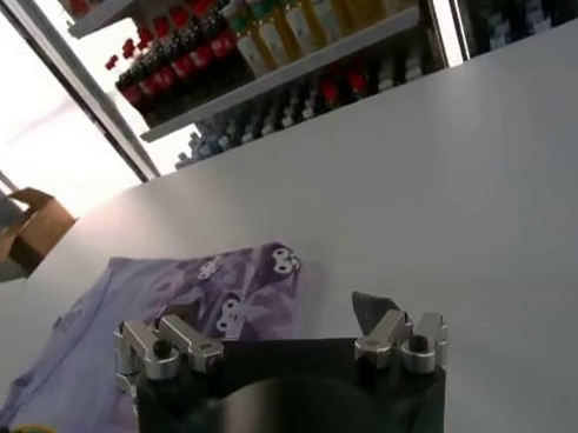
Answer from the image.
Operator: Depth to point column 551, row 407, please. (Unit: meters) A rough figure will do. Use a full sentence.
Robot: Looking through the camera, point column 551, row 407 is about 0.18 m away.
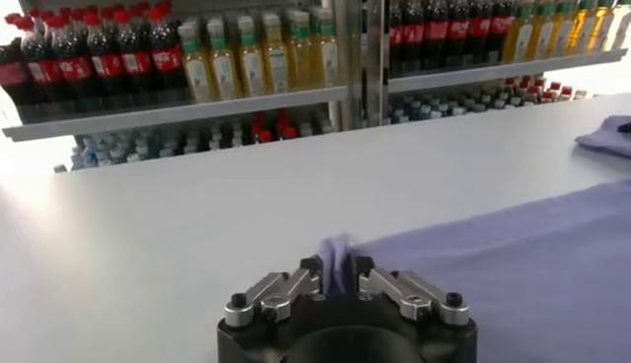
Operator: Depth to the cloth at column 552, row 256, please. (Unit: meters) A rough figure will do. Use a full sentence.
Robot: Looking through the camera, the cloth at column 552, row 256 is about 0.22 m away.
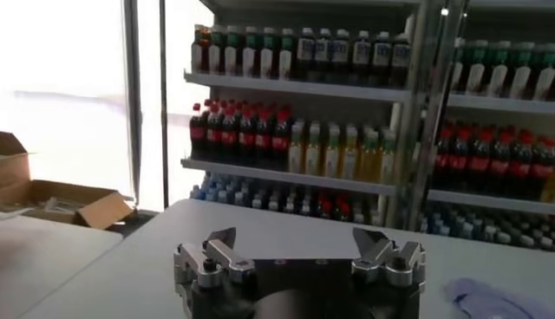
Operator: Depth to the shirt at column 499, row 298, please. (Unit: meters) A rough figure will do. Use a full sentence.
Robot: Looking through the camera, the shirt at column 499, row 298 is about 0.42 m away.
